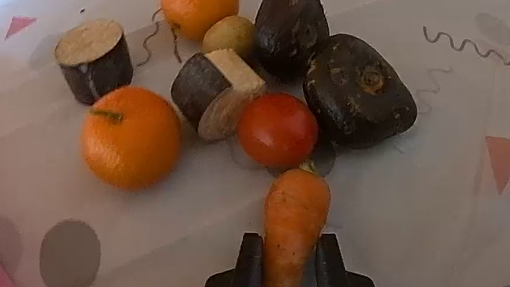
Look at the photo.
the red tomato physical width (cm): 2.9
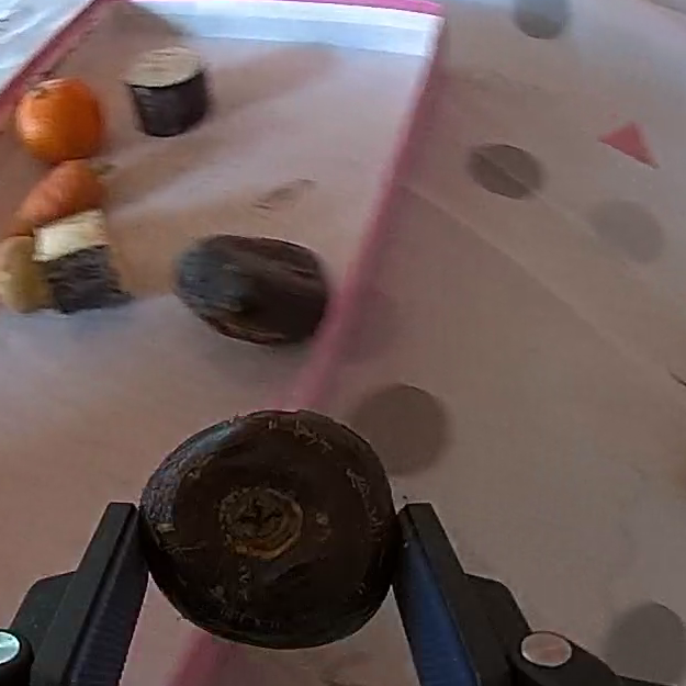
the dark fruit at (267,516) physical width (cm): 4.2
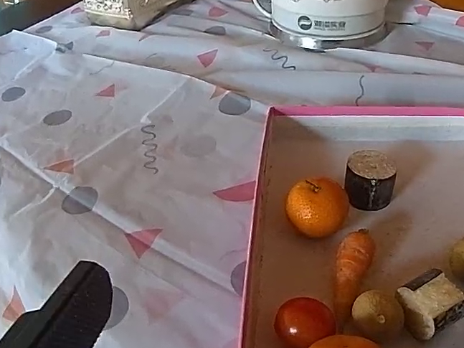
the dark cut cylinder physical width (cm): 3.4
